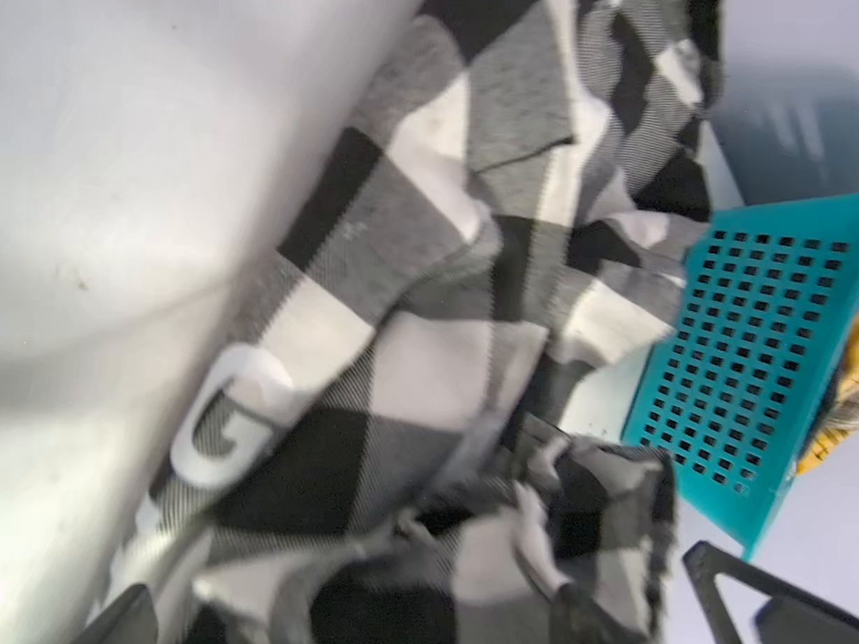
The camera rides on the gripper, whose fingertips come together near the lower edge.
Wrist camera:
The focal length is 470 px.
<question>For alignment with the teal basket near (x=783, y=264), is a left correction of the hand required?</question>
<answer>nope</answer>
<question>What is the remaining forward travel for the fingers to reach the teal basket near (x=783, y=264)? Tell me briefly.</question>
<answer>Looks like 24 cm.</answer>
